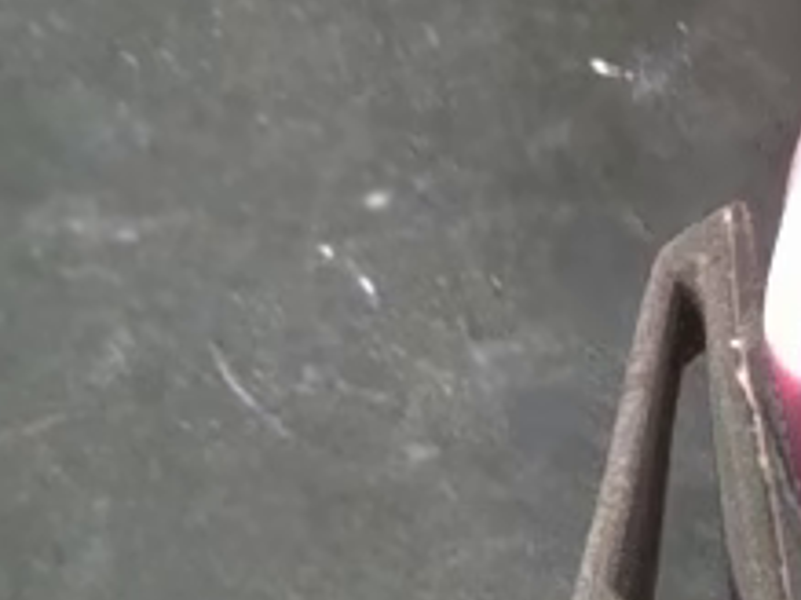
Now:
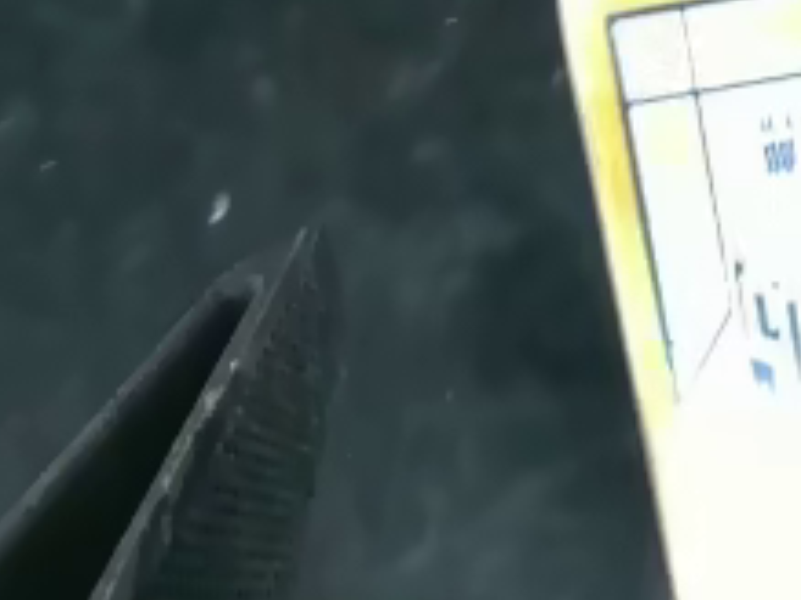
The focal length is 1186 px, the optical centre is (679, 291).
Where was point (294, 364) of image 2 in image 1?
on the gripper
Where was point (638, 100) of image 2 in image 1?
out of view
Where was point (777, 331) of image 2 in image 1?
out of view
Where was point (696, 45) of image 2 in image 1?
out of view
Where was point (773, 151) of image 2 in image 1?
out of view
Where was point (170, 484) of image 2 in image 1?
on the gripper
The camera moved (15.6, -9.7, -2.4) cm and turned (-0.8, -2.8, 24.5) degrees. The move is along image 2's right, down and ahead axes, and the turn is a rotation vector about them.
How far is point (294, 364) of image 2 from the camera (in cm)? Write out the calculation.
Same point in image 1: it moves with the camera, so can't triangulate
Estimated depth ≈ 11.0 cm
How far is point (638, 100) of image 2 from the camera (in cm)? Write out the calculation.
Same point in image 1: out of view, so can't triangulate
Estimated depth ≈ 13.2 cm
